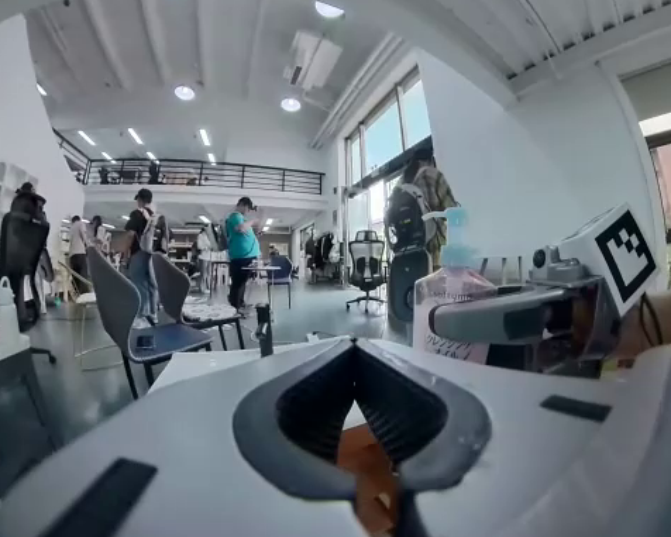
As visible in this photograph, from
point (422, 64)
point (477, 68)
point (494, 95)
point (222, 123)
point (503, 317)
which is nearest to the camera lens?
point (503, 317)

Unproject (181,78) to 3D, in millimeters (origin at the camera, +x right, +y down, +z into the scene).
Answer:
(-4073, -4605, 3400)

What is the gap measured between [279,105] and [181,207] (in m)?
4.004

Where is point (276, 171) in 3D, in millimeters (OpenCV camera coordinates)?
(-1743, -2792, 5659)

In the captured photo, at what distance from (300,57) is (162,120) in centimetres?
399.2

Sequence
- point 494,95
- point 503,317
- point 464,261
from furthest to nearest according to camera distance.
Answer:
point 494,95, point 464,261, point 503,317

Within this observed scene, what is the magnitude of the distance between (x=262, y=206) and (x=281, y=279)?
3269 mm

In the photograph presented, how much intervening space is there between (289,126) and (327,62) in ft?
8.336

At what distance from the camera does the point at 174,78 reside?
3325 mm

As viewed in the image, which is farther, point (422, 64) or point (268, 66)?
point (268, 66)

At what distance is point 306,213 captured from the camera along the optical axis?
6394 mm

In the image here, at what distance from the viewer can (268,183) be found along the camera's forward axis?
560.9 centimetres

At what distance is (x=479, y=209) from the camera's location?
2023mm

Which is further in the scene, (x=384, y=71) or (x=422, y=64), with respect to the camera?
(x=384, y=71)

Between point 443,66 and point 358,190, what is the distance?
3051 mm

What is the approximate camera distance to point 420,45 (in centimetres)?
94.3

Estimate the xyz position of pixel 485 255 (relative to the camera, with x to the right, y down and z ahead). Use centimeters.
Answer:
(140.5, -8.0, 172.9)

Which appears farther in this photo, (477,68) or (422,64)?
(422,64)

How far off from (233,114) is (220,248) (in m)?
4.697

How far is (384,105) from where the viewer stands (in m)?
3.775

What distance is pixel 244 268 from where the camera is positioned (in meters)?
2.555

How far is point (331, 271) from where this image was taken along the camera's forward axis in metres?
5.779

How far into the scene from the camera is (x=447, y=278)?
15.8 centimetres
